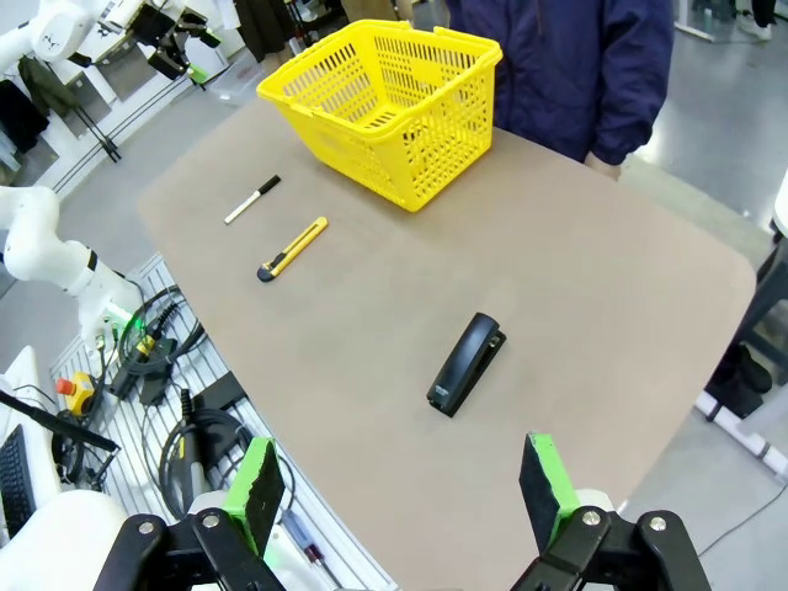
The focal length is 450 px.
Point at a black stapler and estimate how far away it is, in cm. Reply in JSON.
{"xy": [483, 339], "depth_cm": 48.2}
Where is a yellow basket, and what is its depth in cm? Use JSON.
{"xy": [387, 99], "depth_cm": 83.1}
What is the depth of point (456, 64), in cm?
63.0
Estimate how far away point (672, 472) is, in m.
1.106
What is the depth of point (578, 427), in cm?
44.9
